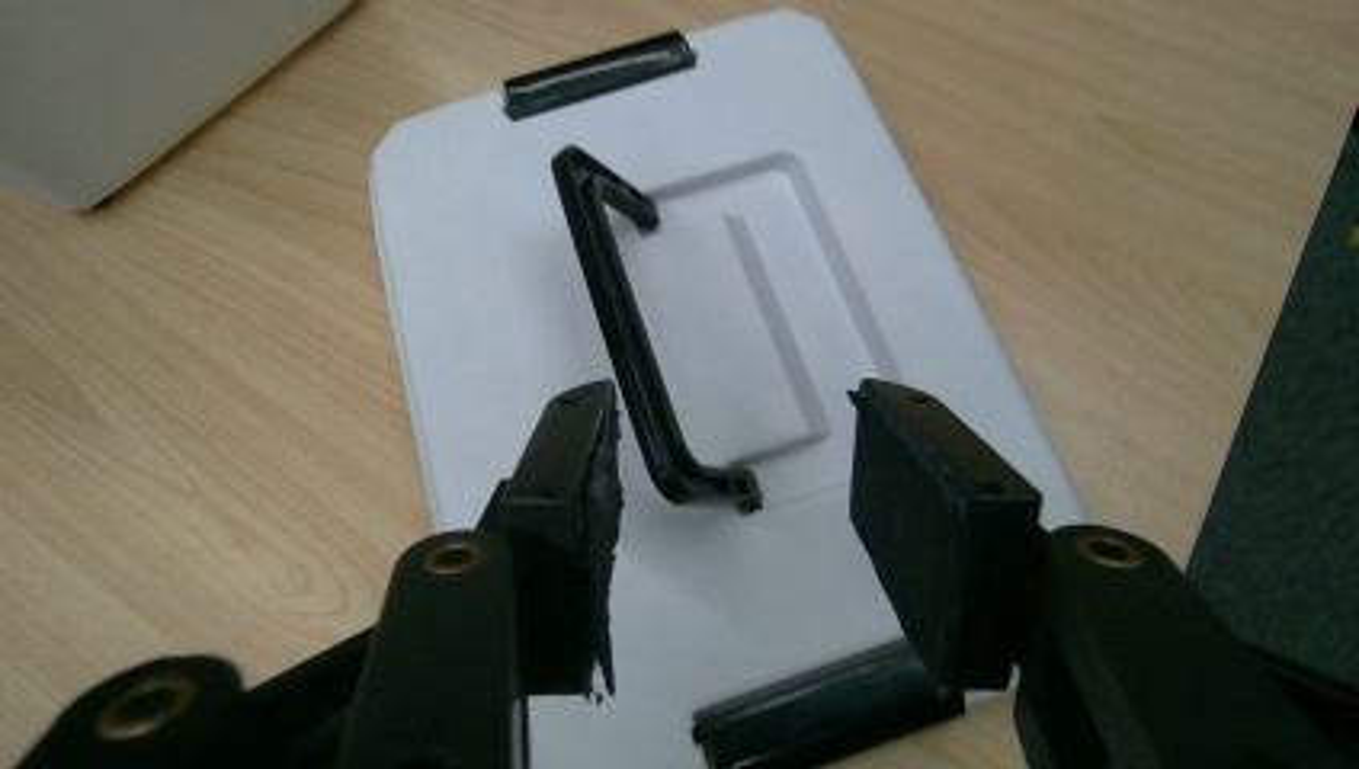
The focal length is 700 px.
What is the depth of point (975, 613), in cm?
7.3
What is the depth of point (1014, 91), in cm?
26.4
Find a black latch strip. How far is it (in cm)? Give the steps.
Pixel: (629, 65)
Endpoints: (505, 102), (686, 47)
Span in pixels = √((686 - 505)² + (102 - 47)²) = 189 px
Actual span ≈ 6.9 cm
Distance = focal length × actual span / span in pixels = 700 × 6.9 / 189 = 25.6 cm
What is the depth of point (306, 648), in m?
0.216
